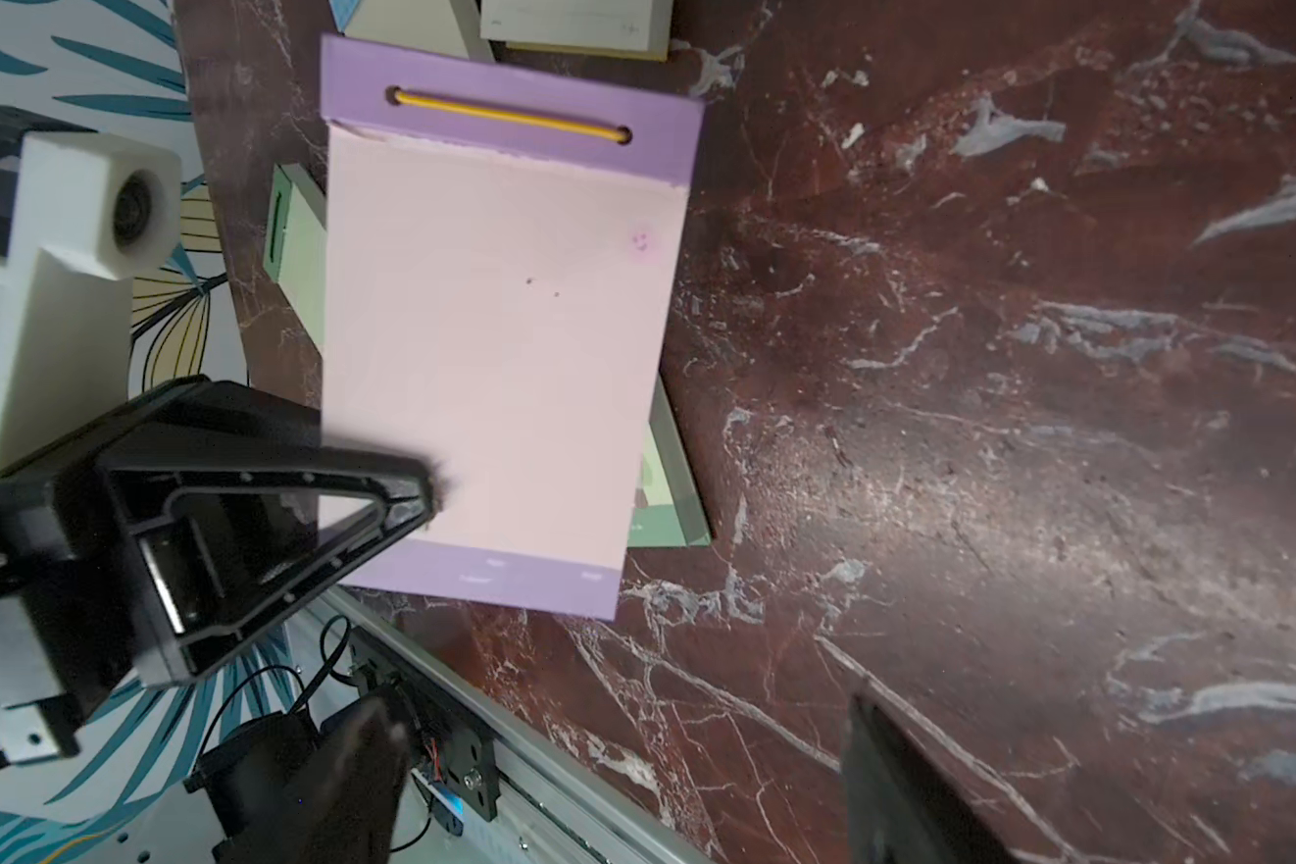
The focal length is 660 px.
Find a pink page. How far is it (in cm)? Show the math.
Pixel: (500, 237)
Endpoints: (432, 595), (514, 69)
Apparent span = sqrt((514 - 432)^2 + (595 - 69)^2) = 532 px
Real span: about 14.2 cm
Distance from the camera = focal length * real span / apparent span = 660 * 14.2 / 532 = 17.6 cm
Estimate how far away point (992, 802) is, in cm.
21.9
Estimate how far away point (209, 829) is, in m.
0.393
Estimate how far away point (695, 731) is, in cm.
31.3
